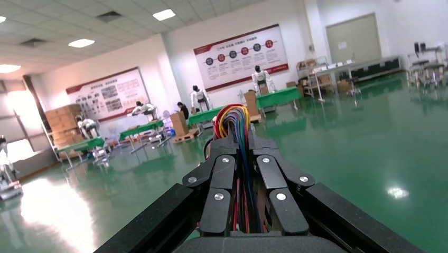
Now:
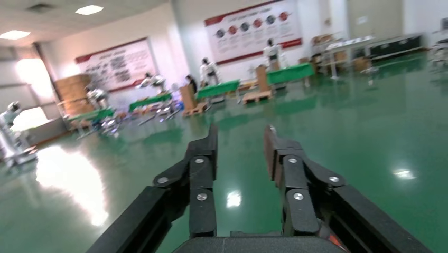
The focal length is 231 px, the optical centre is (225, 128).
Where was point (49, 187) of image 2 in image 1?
[34, 224]
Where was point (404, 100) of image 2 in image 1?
[388, 119]
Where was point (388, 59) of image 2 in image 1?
[370, 80]
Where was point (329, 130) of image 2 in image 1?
[319, 152]
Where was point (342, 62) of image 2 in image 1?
[327, 85]
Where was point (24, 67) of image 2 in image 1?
[14, 100]
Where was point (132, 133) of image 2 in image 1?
[123, 162]
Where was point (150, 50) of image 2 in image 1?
[141, 79]
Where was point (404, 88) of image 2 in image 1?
[387, 108]
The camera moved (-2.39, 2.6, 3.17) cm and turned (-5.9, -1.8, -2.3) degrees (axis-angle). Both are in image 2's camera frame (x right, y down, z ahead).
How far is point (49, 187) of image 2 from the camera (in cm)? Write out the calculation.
Match in image 1: (34, 224)
Lens distortion: small
Corrected for the turn = (34, 224) rotated by (5.9, 1.8, 2.3) degrees = (49, 188)
Shift in y = 188 - 187 = 1 px, too small to triangulate
Depth by eye: about 343.1 cm
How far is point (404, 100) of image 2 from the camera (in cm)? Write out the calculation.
Match in image 1: (388, 119)
Lens distortion: small
Corrected for the turn = (388, 119) rotated by (5.9, 1.8, 2.3) degrees = (401, 101)
Shift in x = 401 - 404 = -3 px, too small to triangulate
Depth by eye: about 405.4 cm
